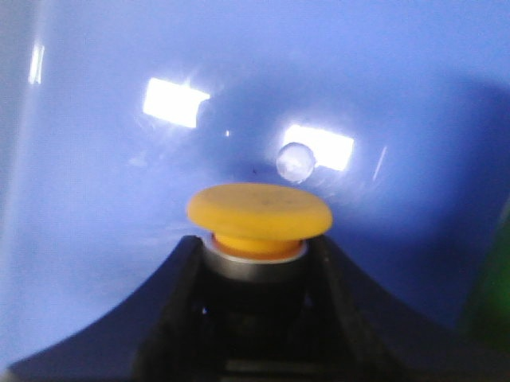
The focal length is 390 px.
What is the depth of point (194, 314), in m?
0.071
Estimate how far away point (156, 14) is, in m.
0.142
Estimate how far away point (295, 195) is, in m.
0.117
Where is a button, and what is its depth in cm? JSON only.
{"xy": [259, 219], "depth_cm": 9.8}
